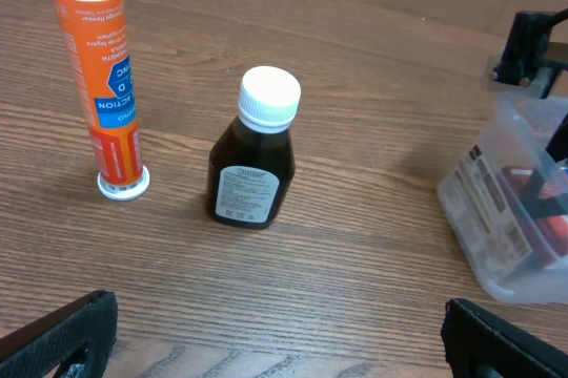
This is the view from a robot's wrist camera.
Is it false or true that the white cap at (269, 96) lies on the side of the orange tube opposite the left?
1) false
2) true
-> 2
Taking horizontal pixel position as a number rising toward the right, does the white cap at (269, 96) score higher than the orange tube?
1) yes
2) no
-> 1
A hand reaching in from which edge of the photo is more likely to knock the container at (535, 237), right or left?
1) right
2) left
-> 1
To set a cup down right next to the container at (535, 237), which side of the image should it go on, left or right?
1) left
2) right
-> 2
